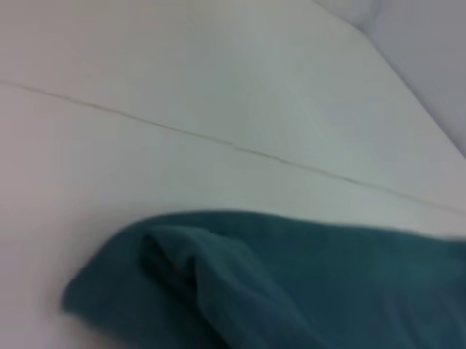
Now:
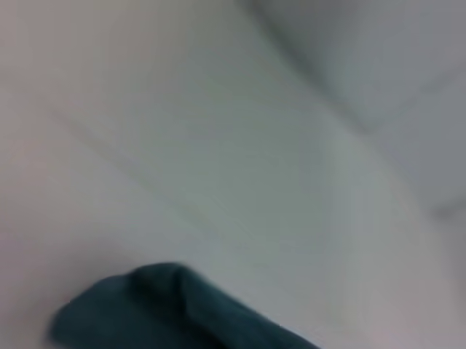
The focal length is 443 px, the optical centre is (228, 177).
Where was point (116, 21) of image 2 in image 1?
out of view
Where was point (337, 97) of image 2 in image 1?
out of view
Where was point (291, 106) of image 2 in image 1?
out of view
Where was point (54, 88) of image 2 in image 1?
out of view
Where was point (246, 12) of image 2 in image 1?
out of view
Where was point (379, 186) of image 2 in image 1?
[311, 10]
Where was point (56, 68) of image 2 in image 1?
out of view
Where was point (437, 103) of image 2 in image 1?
out of view
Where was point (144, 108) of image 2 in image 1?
out of view
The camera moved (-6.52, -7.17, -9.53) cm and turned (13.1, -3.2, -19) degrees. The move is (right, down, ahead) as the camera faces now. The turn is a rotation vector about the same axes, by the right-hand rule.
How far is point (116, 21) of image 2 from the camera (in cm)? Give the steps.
In image 1: out of view, so can't triangulate
Estimated depth ~ 50.6 cm
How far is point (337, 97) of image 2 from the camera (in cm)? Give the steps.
In image 1: out of view, so can't triangulate
Estimated depth ~ 97.4 cm
